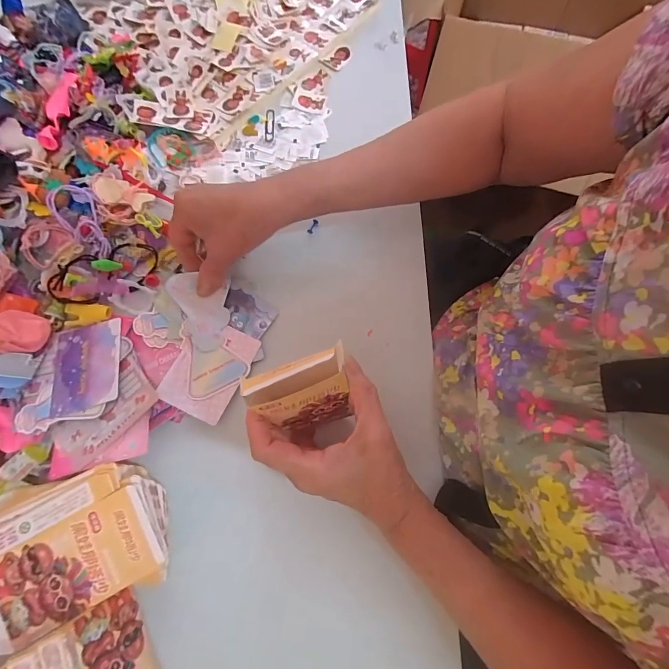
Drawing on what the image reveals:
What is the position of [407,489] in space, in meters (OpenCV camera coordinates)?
(0.054, 0.114, 0.268)

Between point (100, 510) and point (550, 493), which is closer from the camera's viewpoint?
point (550, 493)

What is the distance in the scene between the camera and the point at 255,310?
0.36 m

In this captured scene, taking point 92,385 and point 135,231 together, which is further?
point 135,231

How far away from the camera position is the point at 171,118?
0.42 meters

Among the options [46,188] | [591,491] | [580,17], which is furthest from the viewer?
[580,17]

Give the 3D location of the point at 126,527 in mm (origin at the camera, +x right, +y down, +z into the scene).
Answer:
(-155, 144, 271)

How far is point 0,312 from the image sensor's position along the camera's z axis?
333 millimetres

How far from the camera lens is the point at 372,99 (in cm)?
46.2

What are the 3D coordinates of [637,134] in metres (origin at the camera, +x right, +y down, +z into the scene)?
(0.170, -0.112, 0.203)

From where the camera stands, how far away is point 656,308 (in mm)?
170

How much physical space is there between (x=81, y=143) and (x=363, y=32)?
36.3 centimetres

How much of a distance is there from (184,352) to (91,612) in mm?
201

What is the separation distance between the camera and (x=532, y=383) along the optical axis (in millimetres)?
236

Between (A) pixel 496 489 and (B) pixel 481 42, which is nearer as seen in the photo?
(A) pixel 496 489

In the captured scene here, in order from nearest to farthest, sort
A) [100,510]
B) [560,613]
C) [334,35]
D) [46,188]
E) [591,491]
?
[591,491] < [560,613] < [100,510] < [46,188] < [334,35]

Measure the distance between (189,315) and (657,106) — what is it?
0.36 m

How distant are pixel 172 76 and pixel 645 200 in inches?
19.40

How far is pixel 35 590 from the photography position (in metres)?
0.26

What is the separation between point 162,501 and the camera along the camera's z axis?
11.94 inches

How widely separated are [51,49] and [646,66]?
594 mm

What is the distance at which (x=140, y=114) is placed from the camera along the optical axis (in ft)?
1.36

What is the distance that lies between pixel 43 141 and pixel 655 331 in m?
0.53
